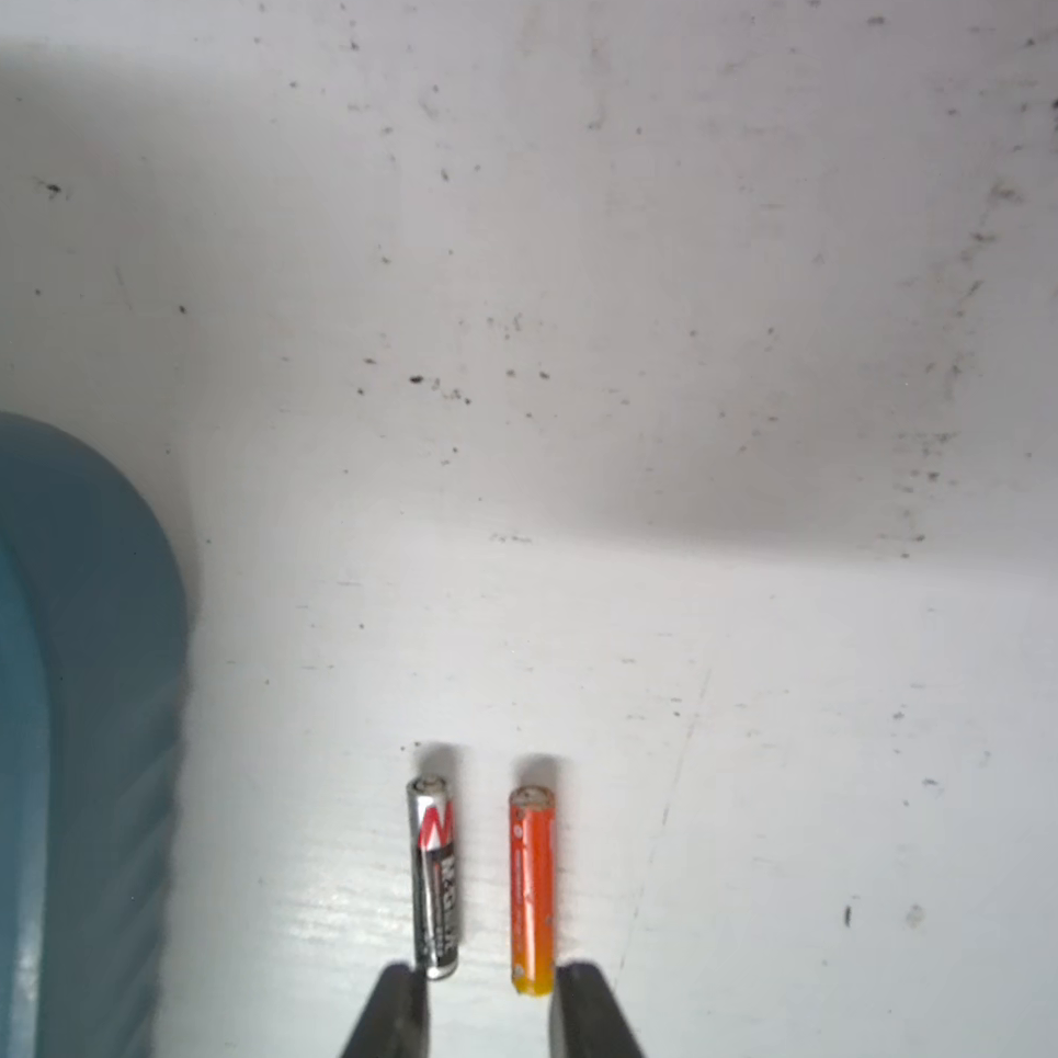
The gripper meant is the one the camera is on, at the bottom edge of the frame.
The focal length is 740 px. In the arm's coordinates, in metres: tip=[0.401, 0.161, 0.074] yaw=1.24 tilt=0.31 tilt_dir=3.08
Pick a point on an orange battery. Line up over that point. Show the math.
Orange battery: pixel (532, 810)
Spot straight below the gripper: (501, 776)
Offset right in the picture ≈ 0.007 m
Offset up in the picture ≈ -0.004 m
Picture right, in the arm's axes = (cos(yaw), sin(yaw)) = (cos(1.24), sin(1.24)) = (0.325, 0.946)
Picture up, in the arm's axes = (-sin(yaw), cos(yaw)) = (-0.946, 0.325)
Move = offset right * picture right + offset up * picture up = 0.007 * (0.325, 0.946) + (-0.004) * (-0.946, 0.325) = (0.006, 0.005) m
Goal = tip + move = (0.401, 0.161) + (0.006, 0.005) = (0.407, 0.166) m
Length of the move = sqrt(0.006^2 + 0.005^2) = 0.008 m
Lined up to begin with (within 0.02 m)? 0.008 < 0.02, so yes
